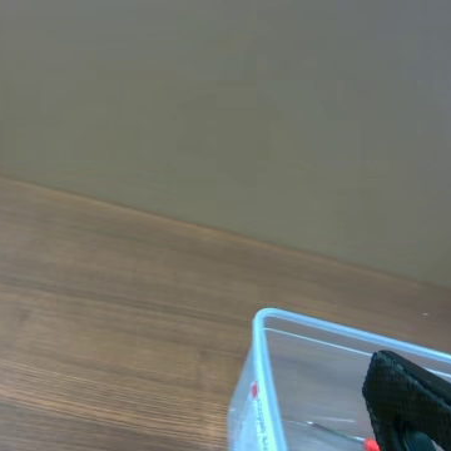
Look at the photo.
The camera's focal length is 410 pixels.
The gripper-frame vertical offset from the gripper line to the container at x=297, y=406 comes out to 20.7 centimetres down.
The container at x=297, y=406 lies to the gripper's right.
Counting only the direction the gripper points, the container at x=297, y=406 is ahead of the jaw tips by 16.4 centimetres.
